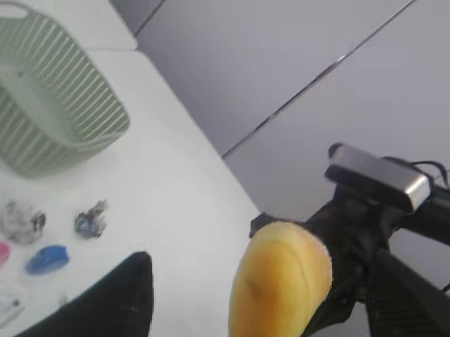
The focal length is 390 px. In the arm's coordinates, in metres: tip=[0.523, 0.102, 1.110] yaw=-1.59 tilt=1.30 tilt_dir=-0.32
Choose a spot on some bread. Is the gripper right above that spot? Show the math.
Bread: pixel (277, 312)
Where the gripper would land: below the image
Offset right in the image ≈ 0.071 m
Offset up in the image ≈ 0.034 m
Image right, in the arm's axes = (cos(yaw), sin(yaw)) = (cos(-1.59), sin(-1.59)) = (-0.019, -1.000)
Image up, in the arm's axes = (-sin(yaw), cos(yaw)) = (1.000, -0.019)
Move = offset right · image right + offset up · image up = 0.071 · (-0.019, -1.000) + 0.034 · (1.000, -0.019) = (0.033, -0.072) m
Goal = tip + move = (0.523, 0.102) + (0.033, -0.072) = (0.556, 0.030) m
Distance to move = √(0.033² + (-0.072)²) = 0.079 m
Lined up (within 0.02 m)? 0.079 ≥ 0.02, so no
